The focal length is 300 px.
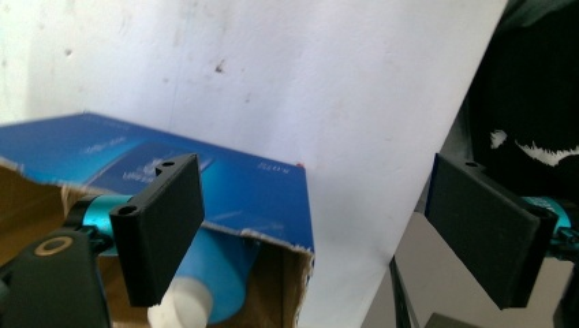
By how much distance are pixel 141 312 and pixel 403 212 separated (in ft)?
0.951

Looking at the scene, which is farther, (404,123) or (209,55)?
(404,123)

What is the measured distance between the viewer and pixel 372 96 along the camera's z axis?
315mm

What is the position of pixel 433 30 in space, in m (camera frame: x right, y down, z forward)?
(0.144, -0.134, 0.295)

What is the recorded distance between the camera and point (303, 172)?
0.322 m

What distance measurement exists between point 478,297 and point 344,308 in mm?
1202

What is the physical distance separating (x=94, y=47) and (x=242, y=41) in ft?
0.500

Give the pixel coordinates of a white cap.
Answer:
[179,310]

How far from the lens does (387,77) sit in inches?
12.17

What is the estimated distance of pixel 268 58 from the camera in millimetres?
303

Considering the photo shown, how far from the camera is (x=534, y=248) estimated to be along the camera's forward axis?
0.215 ft

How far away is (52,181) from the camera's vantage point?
0.171m

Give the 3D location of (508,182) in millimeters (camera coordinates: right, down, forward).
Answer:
(307, 26, 413)

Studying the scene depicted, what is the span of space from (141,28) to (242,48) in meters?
0.103

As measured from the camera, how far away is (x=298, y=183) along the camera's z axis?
0.287 metres

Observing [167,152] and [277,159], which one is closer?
[167,152]

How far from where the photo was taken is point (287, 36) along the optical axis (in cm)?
29.7

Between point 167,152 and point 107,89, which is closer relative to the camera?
point 167,152
